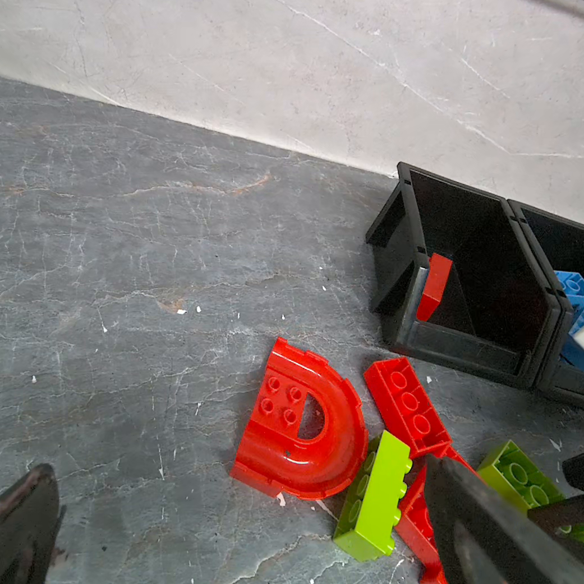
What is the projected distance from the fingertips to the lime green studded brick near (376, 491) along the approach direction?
8.2 cm
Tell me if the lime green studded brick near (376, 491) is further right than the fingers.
Yep
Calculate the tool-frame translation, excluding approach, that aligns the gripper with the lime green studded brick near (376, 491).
Right 7.7 cm; down 11.7 cm
